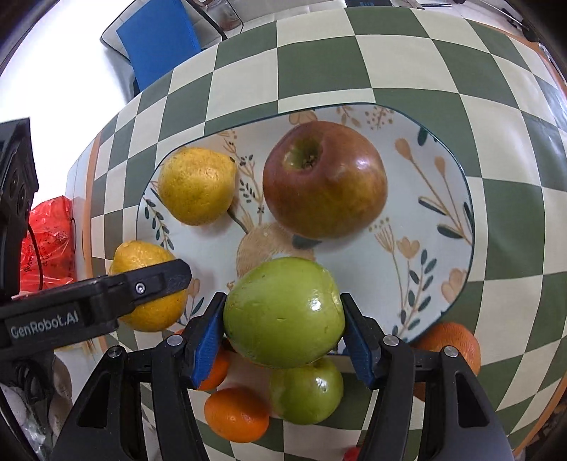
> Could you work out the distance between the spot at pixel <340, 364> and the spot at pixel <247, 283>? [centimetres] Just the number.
11.2
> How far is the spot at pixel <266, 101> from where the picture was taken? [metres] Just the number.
0.164
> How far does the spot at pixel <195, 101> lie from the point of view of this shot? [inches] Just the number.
7.7
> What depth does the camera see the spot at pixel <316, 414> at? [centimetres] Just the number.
10.8
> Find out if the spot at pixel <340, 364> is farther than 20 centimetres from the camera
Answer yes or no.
No.
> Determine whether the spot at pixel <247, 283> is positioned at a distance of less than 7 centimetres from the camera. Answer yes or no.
No.
